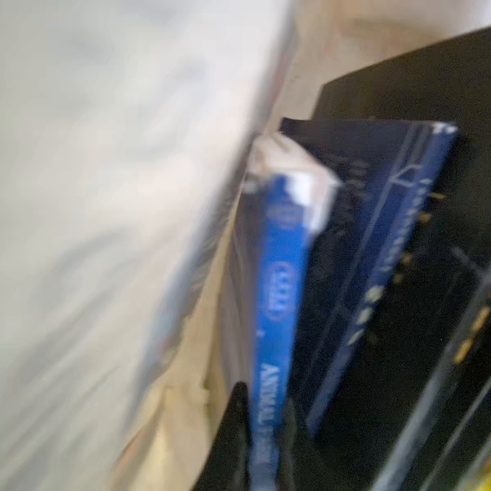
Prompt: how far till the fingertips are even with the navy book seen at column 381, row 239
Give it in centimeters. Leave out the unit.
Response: 2.5

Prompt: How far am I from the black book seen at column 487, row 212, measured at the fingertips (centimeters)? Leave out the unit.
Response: 8.9

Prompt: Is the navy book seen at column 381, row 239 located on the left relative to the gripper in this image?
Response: No

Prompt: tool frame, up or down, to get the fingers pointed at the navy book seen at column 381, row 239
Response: up

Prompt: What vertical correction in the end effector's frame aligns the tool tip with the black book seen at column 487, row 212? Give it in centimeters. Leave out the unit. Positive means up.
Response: 5.9

